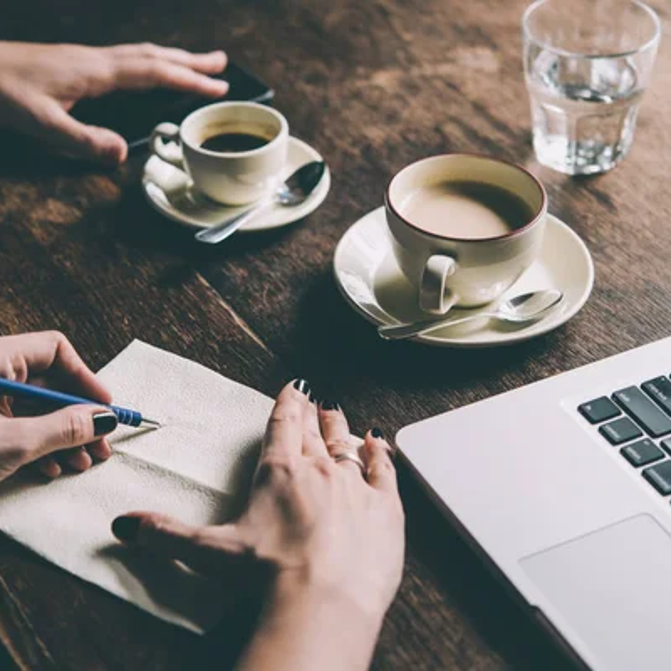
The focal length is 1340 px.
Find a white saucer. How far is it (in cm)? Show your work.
Pixel: (401, 299)
Opposite edges: (338, 279), (589, 289)
Size in pixels = √((589 - 338)² + (289 - 279)²) = 251 px
Physical size ≈ 15.0 cm
Depth = focal length · physical size / size in pixels = 1340 · 15.0 / 251 = 80.1 cm
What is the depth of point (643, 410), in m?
0.69
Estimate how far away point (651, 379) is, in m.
0.71
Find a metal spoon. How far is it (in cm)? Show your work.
Pixel: (502, 314)
Opposite edges: (379, 334), (561, 299)
Size in pixels = √((561 - 379)² + (334 - 299)²) = 185 px
Physical size ≈ 10.6 cm
Depth = focal length · physical size / size in pixels = 1340 · 10.6 / 185 = 76.8 cm
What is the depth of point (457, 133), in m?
0.93
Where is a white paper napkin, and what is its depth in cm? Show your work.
Pixel: (146, 482)
Opposite edges: (72, 572), (230, 381)
Size in pixels = √((230 - 72)² + (572 - 381)²) = 248 px
Physical size ≈ 13.0 cm
Depth = focal length · physical size / size in pixels = 1340 · 13.0 / 248 = 70.2 cm
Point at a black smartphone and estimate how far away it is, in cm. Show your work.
Pixel: (163, 106)
Opposite edges: (79, 119), (265, 84)
Size in pixels = √((265 - 79)² + (119 - 84)²) = 189 px
Physical size ≈ 13.8 cm
Depth = focal length · physical size / size in pixels = 1340 · 13.8 / 189 = 97.8 cm
